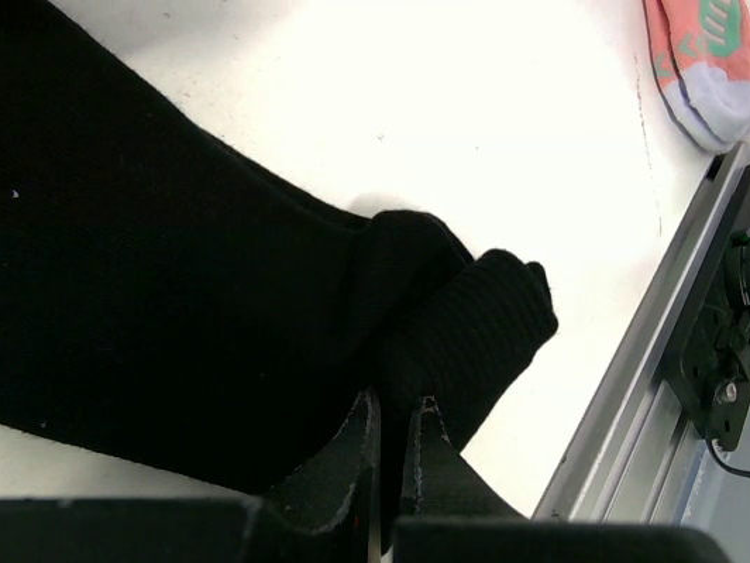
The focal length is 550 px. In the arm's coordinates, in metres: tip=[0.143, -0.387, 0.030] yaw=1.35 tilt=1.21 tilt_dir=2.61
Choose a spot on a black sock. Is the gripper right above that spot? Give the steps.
Black sock: pixel (188, 311)
Spot straight below the gripper: (363, 412)
Gap right in the image ≈ -0.054 m
Gap up in the image ≈ 0.021 m
Image right, in the arm's axes = (cos(yaw), sin(yaw)) = (cos(1.35), sin(1.35)) = (0.219, 0.976)
Image up, in the arm's axes = (-sin(yaw), cos(yaw)) = (-0.976, 0.219)
Move = gap right × image right + gap up × image up = -0.054 × (0.219, 0.976) + 0.021 × (-0.976, 0.219) = (-0.032, -0.048) m
Goal = tip + move = (0.143, -0.387) + (-0.032, -0.048) = (0.111, -0.435) m
Length of the move = √((-0.032)² + (-0.048)²) = 0.058 m
Lined up (within 0.02 m)? 0.058 ≥ 0.02, so no
